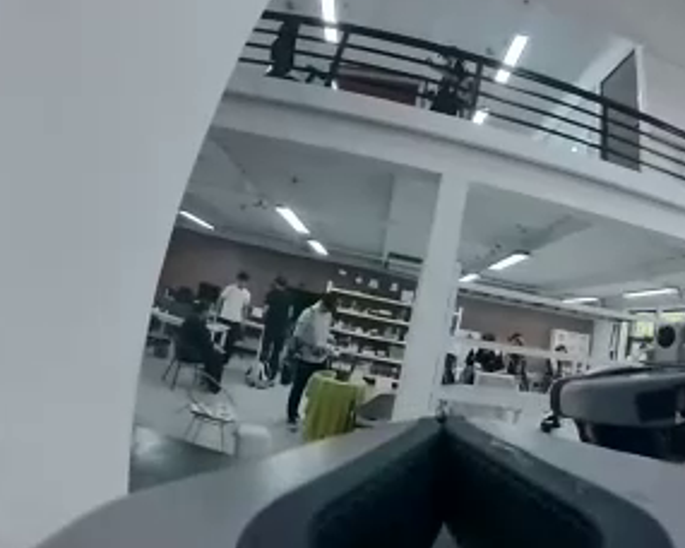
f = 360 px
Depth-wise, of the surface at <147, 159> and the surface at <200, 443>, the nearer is the surface at <147, 159>.
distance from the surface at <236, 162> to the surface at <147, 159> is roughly 3.37 m
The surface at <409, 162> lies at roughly 2.68 m from the camera.
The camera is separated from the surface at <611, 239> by 3.05 m.
